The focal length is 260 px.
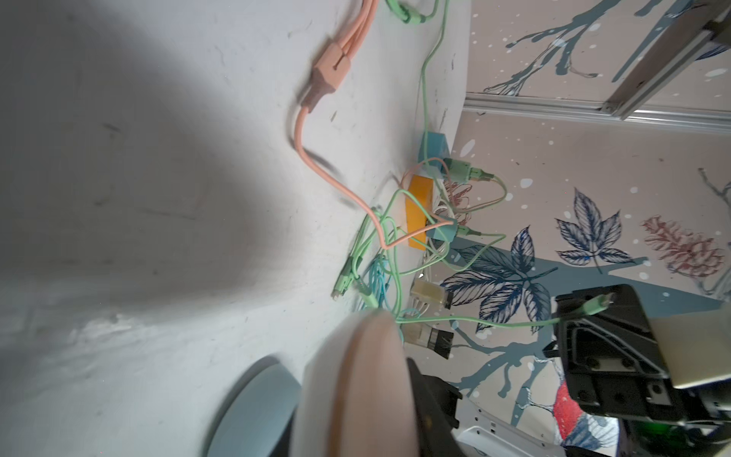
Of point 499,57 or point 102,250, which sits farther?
point 499,57

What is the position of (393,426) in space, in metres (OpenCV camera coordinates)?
(0.007, 0.047, 0.063)

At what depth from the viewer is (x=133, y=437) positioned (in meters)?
0.09

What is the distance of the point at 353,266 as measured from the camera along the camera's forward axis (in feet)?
0.77

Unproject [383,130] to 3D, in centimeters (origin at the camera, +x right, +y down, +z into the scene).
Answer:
(1.9, -8.2, 24.2)

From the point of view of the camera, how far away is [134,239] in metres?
0.08

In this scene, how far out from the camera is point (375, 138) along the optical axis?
0.23 m

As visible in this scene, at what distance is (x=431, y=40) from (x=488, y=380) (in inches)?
32.23

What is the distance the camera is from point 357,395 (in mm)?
62

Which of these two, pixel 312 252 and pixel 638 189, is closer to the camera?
pixel 312 252

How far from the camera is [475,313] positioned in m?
0.78

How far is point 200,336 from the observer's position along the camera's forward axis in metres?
0.11

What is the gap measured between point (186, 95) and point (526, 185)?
890mm

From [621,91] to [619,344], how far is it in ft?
2.55

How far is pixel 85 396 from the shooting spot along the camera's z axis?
0.07 m

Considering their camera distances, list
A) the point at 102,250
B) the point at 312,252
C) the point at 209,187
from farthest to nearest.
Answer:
the point at 312,252, the point at 209,187, the point at 102,250

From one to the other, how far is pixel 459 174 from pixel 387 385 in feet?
1.38

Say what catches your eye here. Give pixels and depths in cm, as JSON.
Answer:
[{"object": "pink mouse", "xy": [363, 388], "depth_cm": 6.4}]
